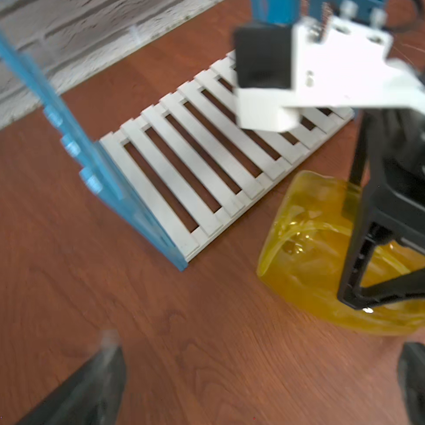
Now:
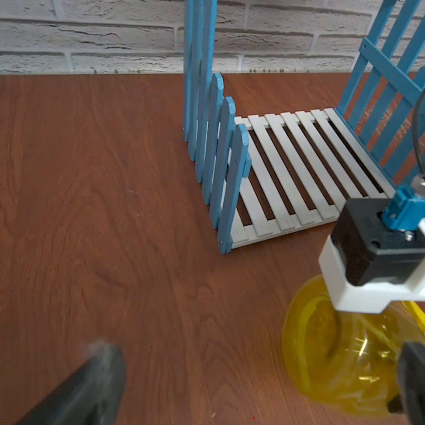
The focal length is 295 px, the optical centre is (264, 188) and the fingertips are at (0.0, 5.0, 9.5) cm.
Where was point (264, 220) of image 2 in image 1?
[211, 215]
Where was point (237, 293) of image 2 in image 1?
[209, 305]
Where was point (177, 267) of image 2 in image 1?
[141, 307]
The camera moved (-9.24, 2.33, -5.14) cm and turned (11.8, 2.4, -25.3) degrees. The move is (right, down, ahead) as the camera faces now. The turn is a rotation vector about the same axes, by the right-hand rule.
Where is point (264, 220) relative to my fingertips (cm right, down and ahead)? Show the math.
Match in image 1: (211, 215)
Lens distortion: small
Corrected for the turn = (211, 215) rotated by (-11.8, -2.4, 25.3) degrees = (176, 247)
Disparity in x = 176 - 264 = -88 px
Pixels from centre = 176 - 264 = -88 px
Depth = (focal length · move right - pixels from centre · move ahead) / disparity = (295 · (-9.24) - (-88) · (-5.14)) / (-88) = (-2725.8 - 452.32) / (-88) = -3178.12 / (-88) = 36.1 cm
Right of the camera = (x - centre x) · depth / focal length = (264 - 264) · 36.1 / 295 = 0.0 cm
Down from the camera = (y - centre y) · depth / focal length = (220 - 188) · 36.1 / 295 = 3.9 cm
Offset = (right, down, depth) - fingertips = (0.0, 3.9, 36.1) - (0.0, 5.0, 9.5) = (0.0, -1.1, 26.6) cm
If I closed now, would that point be between the fingertips? no
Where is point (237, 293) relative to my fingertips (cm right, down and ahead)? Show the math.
Match in image 1: (209, 305)
Lens distortion: small
Corrected for the turn = (209, 305) rotated by (-11.8, -2.4, 25.3) degrees = (126, 339)
Disparity in x = 126 - 237 = -111 px
Pixels from centre = 126 - 264 = -138 px
Depth = (focal length · move right - pixels from centre · move ahead) / disparity = (295 · (-9.24) - (-138) · (-5.14)) / (-111) = (-2725.8 - 709.32) / (-111) = -3435.12 / (-111) = 30.9 cm
Right of the camera ≈ -2.8 cm
Down from the camera ≈ 10.3 cm
Offset = (right, down, depth) - fingertips = (-2.8, 10.3, 30.9) - (0.0, 5.0, 9.5) = (-2.8, 5.3, 21.4) cm
If I closed now, would that point be between the fingertips? no
